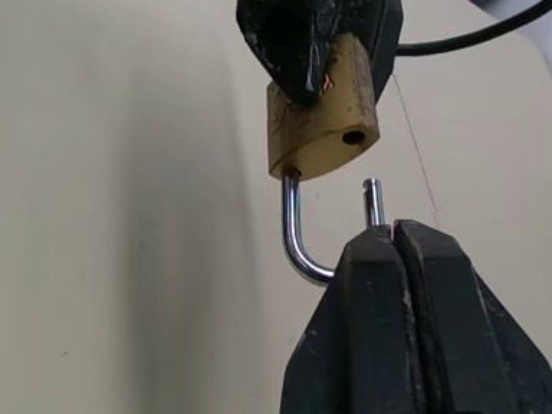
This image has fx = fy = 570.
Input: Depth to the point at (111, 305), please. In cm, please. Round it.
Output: 24 cm
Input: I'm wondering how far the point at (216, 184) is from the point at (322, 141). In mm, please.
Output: 212 mm
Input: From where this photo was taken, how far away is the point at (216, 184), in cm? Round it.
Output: 32 cm
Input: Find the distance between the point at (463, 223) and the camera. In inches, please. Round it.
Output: 17 in
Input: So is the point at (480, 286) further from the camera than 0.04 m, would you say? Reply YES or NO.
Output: YES
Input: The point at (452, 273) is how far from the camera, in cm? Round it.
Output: 7 cm
